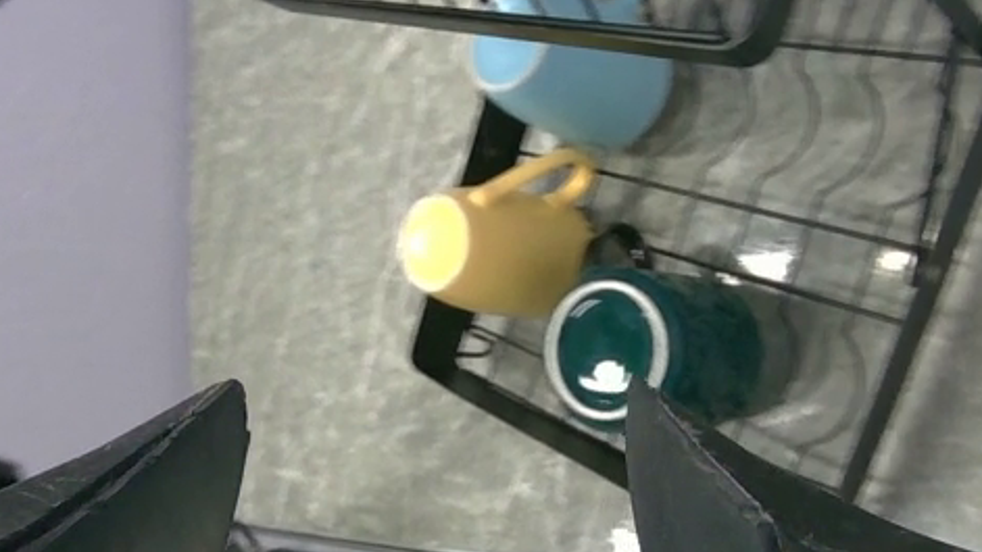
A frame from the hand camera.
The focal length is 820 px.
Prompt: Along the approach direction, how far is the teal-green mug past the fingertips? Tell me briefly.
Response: Around 6 inches to go.

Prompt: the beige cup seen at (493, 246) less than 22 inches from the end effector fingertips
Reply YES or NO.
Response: YES

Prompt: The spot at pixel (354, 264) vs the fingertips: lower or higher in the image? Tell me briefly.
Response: In the image, the spot at pixel (354, 264) appears higher than the fingertips.

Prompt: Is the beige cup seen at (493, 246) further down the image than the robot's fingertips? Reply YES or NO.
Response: NO.

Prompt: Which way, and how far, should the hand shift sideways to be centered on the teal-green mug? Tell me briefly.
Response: 4 inches to the right to line up with the teal-green mug.

